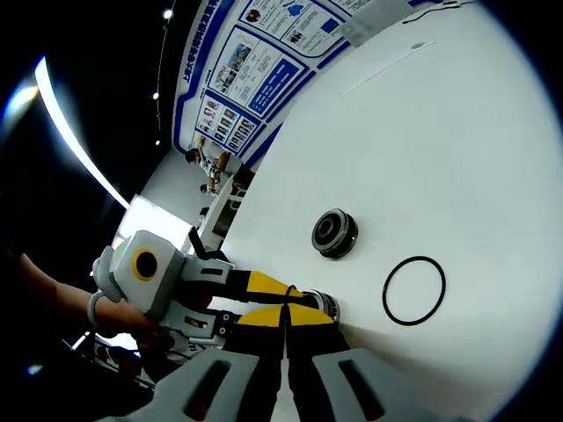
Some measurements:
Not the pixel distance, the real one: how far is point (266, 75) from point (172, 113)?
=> About 2.24 metres
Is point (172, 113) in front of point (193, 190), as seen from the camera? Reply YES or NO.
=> YES
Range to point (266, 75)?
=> About 1.84 metres
